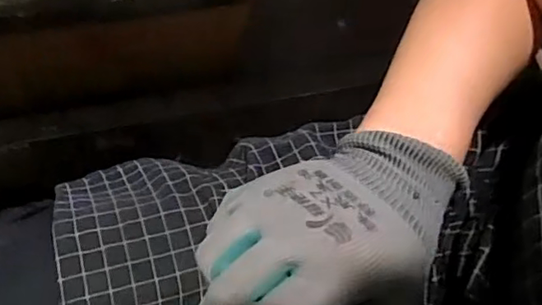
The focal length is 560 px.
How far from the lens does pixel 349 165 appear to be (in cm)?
31.1

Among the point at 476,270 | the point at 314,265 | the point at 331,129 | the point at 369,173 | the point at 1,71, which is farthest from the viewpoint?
the point at 1,71

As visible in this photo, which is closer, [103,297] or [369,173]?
[369,173]

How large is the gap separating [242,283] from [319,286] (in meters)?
0.035

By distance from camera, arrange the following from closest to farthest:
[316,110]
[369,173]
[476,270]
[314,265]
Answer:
[314,265]
[369,173]
[476,270]
[316,110]

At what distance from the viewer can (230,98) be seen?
0.958m

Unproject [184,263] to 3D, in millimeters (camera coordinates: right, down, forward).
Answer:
(-60, 75, 385)

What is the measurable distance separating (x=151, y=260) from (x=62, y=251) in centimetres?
6.0

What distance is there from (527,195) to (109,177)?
0.968 ft

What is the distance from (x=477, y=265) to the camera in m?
0.353

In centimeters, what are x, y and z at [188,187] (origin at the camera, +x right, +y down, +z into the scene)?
(-6.3, 2.6, 42.0)

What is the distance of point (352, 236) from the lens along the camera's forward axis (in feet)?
0.881

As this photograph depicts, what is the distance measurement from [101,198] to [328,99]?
0.630m

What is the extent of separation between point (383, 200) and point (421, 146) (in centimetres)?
4.3

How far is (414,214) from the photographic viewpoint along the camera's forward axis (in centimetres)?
30.2

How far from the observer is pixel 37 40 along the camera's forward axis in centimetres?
74.4

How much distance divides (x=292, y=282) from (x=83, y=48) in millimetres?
639

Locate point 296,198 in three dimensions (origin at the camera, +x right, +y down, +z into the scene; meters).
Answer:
(0.011, 0.022, 0.280)

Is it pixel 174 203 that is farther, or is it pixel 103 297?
pixel 174 203

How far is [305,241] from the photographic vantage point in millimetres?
266

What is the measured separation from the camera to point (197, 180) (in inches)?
16.69

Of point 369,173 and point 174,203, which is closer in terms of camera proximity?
point 369,173

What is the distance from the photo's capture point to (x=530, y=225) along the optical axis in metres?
0.308
